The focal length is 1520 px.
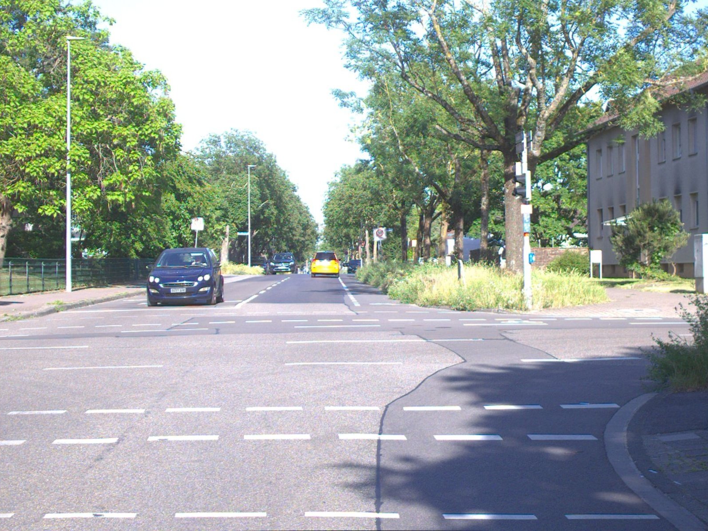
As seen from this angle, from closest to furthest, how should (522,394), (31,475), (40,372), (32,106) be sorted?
1. (31,475)
2. (522,394)
3. (40,372)
4. (32,106)

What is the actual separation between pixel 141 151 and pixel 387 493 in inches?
1763

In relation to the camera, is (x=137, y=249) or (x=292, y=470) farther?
(x=137, y=249)

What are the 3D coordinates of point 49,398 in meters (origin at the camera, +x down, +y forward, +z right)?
(1.28, 14.76, -2.96)

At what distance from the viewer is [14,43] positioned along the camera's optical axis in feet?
198

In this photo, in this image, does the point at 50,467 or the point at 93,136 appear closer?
the point at 50,467

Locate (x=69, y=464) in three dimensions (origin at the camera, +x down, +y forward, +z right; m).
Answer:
(1.33, 10.16, -1.91)

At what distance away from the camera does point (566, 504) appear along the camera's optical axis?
8783 mm

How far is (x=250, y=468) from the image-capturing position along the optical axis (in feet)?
32.8

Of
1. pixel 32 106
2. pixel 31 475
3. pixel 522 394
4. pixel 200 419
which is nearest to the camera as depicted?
pixel 31 475

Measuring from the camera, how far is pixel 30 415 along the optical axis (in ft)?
43.6

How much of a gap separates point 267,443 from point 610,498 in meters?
3.11

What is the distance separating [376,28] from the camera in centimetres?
3965

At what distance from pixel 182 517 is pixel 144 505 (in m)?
0.37

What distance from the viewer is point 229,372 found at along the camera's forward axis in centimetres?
1758

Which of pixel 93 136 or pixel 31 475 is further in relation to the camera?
pixel 93 136

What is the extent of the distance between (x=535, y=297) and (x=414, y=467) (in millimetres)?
22975

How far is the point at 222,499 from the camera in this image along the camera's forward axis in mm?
8801

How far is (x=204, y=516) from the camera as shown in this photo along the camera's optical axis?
330 inches

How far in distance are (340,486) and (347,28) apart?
3061 cm

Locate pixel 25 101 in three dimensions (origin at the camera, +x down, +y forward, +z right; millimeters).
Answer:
(-5491, 50905, -11042)

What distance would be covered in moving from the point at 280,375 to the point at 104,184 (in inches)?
1457

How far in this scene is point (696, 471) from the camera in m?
9.84
